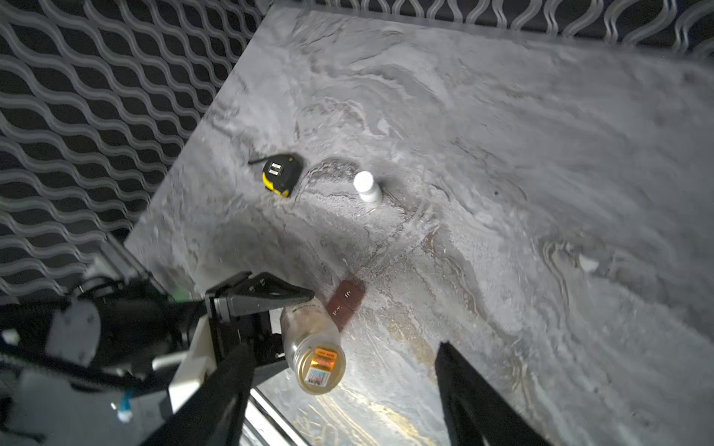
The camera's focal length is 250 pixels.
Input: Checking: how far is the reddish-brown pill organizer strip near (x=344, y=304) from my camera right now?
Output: Roughly 38.4 centimetres
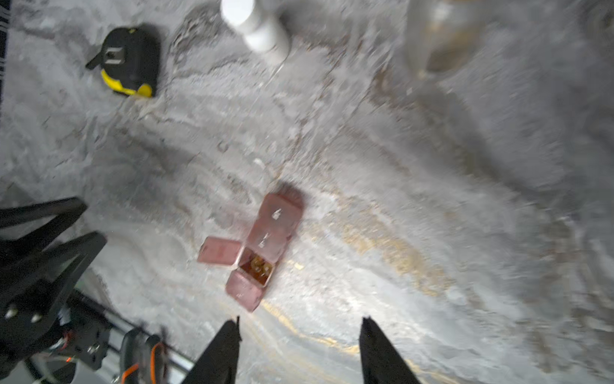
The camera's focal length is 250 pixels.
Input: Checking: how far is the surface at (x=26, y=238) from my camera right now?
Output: Roughly 20.3 centimetres
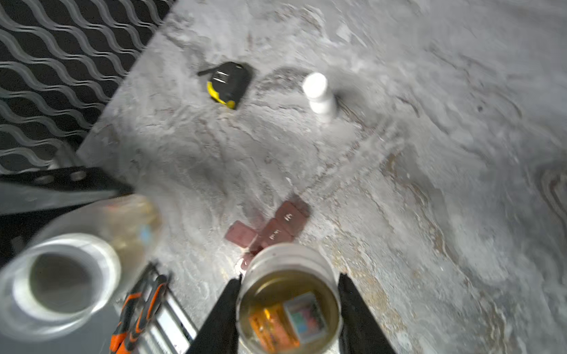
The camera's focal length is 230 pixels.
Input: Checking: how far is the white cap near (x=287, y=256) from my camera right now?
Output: Roughly 8.8 centimetres
